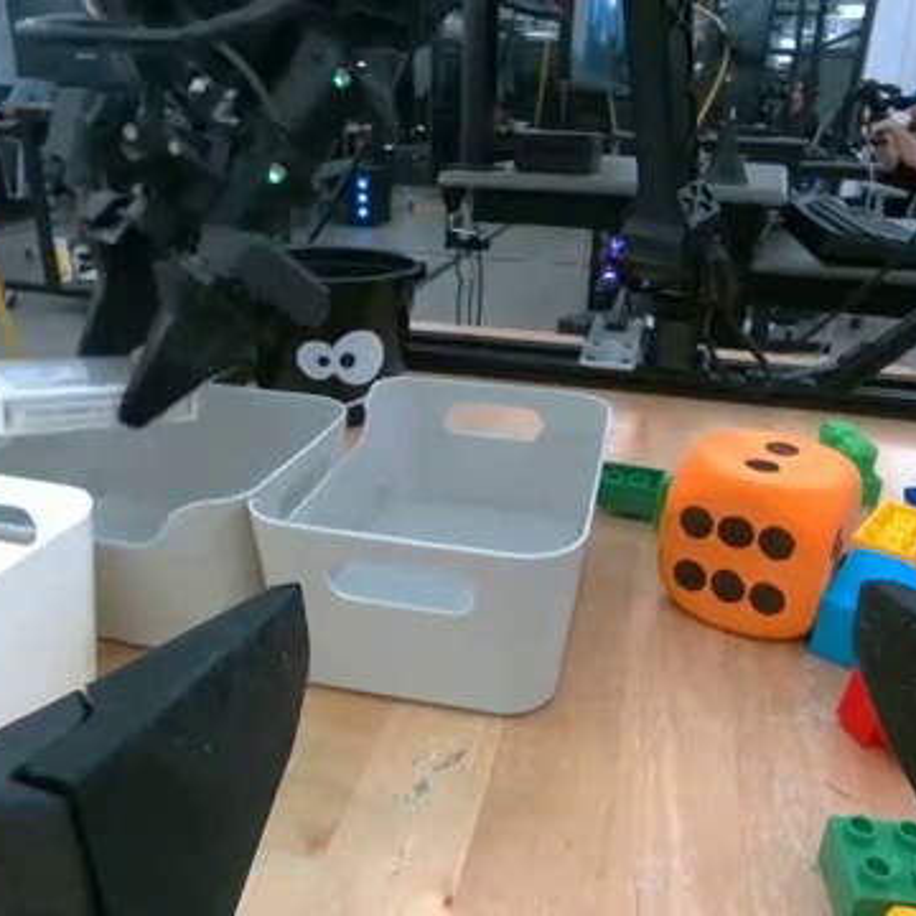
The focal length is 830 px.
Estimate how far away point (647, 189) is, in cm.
67.2
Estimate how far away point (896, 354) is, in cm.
68.9
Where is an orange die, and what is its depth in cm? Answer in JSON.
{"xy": [762, 505], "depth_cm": 37.6}
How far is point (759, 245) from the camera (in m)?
1.061
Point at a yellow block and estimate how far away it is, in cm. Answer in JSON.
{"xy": [896, 533], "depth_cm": 44.0}
